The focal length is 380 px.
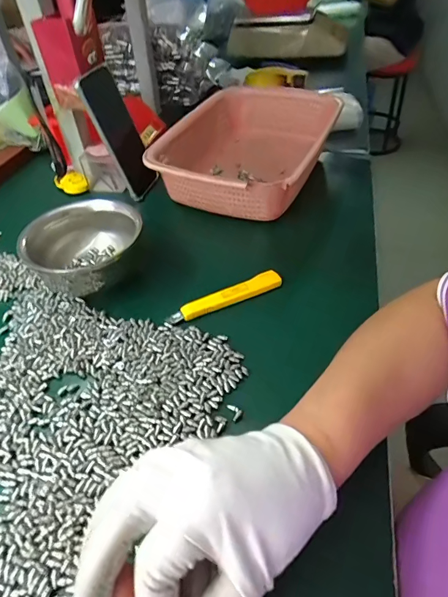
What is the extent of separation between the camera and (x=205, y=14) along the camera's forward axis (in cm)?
134.4

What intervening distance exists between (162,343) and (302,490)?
0.205m

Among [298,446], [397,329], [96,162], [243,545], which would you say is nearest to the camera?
[243,545]

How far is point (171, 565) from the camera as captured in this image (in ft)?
0.566

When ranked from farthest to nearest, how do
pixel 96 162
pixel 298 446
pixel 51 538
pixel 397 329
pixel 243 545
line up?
1. pixel 96 162
2. pixel 397 329
3. pixel 51 538
4. pixel 298 446
5. pixel 243 545

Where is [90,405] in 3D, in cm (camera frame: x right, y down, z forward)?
(-11.4, 9.2, 32.7)

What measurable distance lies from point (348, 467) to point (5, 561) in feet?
0.752

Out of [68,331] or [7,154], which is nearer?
[68,331]

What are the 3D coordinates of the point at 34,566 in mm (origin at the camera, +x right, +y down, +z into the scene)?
(-122, 172, 245)

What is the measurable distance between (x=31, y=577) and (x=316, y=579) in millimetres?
179

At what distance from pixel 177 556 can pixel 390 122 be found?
2838 millimetres

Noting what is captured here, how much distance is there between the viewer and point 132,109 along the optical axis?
64.9 centimetres

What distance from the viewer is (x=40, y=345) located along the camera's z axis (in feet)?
1.218

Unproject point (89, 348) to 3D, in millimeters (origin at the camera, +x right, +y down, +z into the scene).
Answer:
(-129, 48, 365)

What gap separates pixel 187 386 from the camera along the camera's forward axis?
0.335 metres

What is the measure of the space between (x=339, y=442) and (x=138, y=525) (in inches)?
4.95

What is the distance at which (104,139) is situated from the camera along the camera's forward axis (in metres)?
0.502

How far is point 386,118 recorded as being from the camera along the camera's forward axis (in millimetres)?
2459

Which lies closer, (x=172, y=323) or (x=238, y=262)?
(x=172, y=323)

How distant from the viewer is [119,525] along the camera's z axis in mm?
183

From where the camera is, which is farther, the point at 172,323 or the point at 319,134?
the point at 319,134

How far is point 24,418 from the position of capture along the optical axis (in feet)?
1.050

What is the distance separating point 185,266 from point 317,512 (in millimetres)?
568
